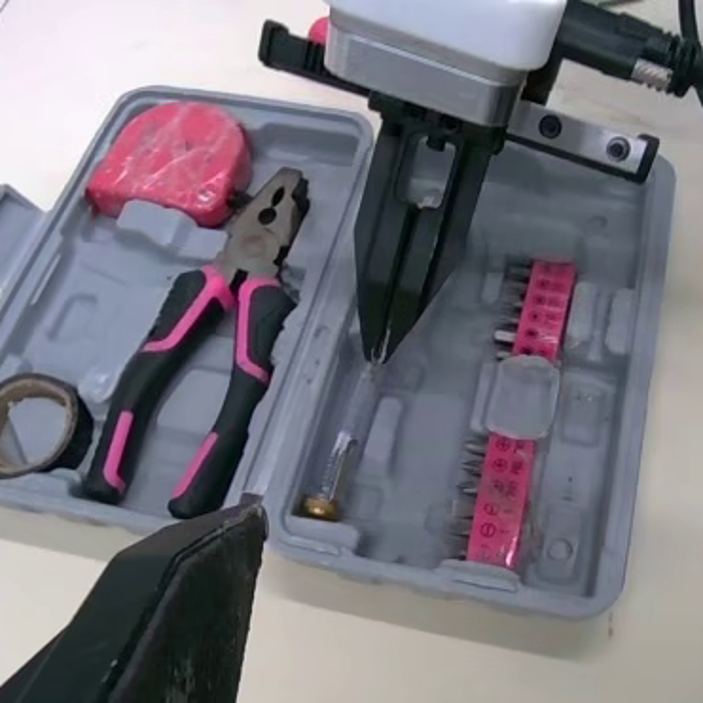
The width across the pink tape measure works out to 6 cm.
Along the camera's viewing axis, the tape roll is 27 cm out.
The depth of the pink tape measure is 31 cm.
